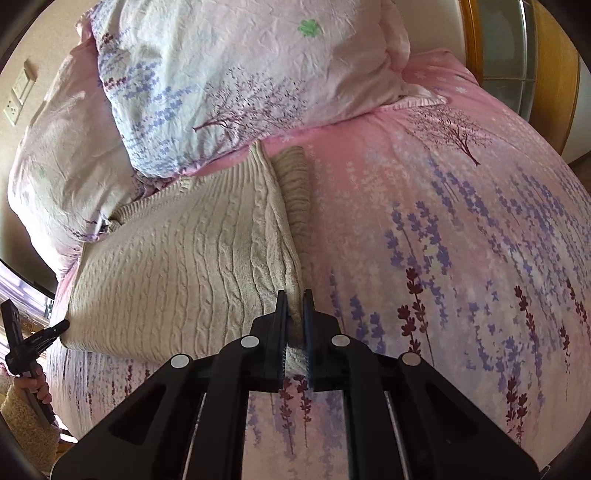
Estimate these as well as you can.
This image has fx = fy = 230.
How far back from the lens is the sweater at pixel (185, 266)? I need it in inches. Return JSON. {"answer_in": 7.3}
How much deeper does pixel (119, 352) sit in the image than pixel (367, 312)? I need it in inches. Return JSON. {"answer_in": 0.8}
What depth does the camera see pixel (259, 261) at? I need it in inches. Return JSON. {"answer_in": 6.2}
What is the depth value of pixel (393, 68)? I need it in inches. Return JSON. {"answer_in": 9.4}
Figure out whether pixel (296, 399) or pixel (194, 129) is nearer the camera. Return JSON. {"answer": "pixel (296, 399)"}
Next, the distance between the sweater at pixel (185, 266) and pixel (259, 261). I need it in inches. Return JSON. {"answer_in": 3.1}
